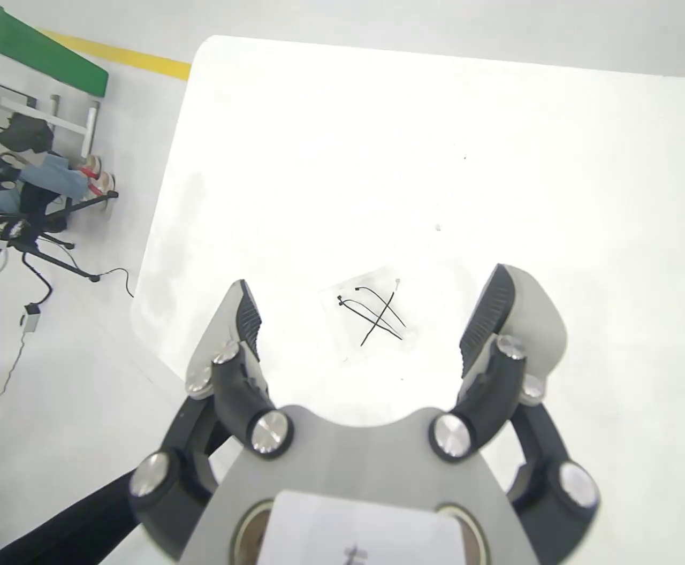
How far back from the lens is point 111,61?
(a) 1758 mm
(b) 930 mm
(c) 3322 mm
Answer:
a
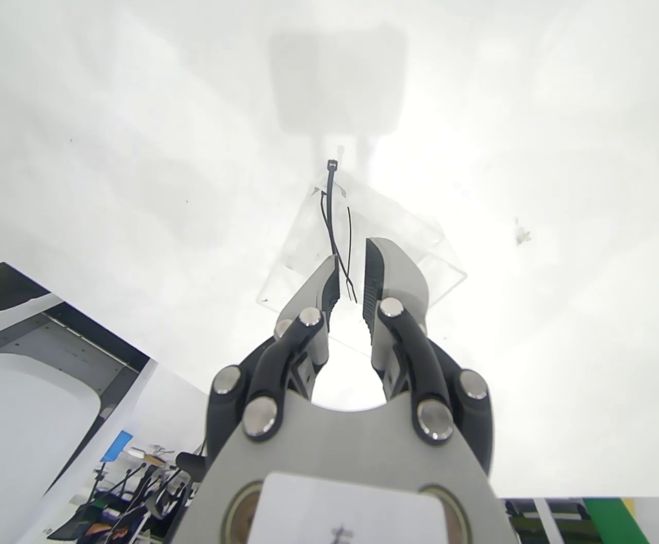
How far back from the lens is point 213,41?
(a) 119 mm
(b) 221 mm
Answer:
a
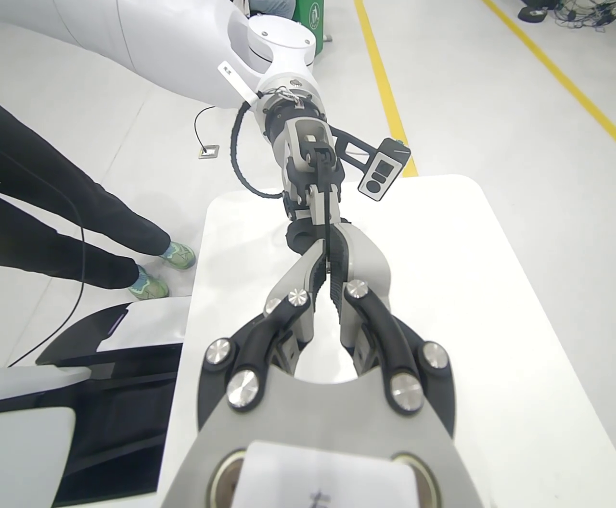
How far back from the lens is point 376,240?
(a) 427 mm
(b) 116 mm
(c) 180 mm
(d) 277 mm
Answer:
a
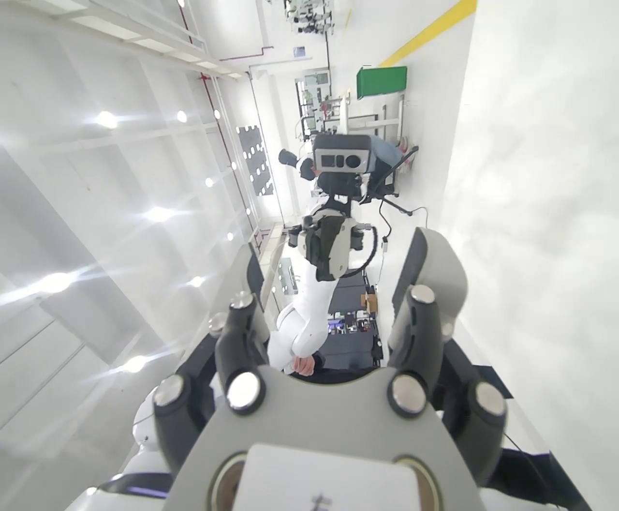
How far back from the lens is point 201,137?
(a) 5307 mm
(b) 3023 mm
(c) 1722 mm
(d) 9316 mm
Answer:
a
